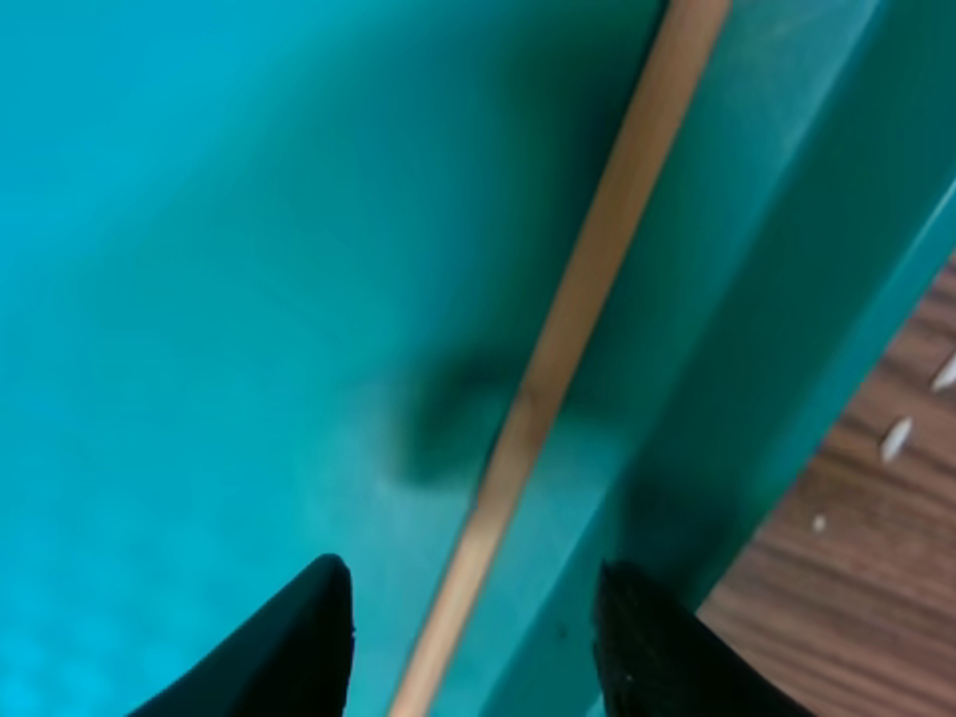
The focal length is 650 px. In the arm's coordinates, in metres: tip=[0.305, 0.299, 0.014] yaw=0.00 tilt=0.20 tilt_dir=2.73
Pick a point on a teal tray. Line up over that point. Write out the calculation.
Teal tray: pixel (214, 210)
Spot straight below the gripper: (489, 528)
Gap right in the picture ~ -0.045 m
Gap up in the picture ~ 0.051 m
Picture right, in the arm's axes = (cos(yaw), sin(yaw)) = (cos(0.00), sin(0.00)) = (1.000, 0.000)
Picture up, in the arm's axes = (-sin(yaw), cos(yaw)) = (0.000, 1.000)
Move = gap right * picture right + gap up * picture up = -0.045 * (1.000, 0.000) + 0.051 * (0.000, 1.000) = (-0.045, 0.051) m
New position = tip + move = (0.305, 0.299) + (-0.045, 0.051) = (0.260, 0.350) m
Length of the move = sqrt((-0.045)**2 + 0.051**2) = 0.068 m
Lined up to begin with (within 0.02 m)? 0.068 >= 0.02, so no
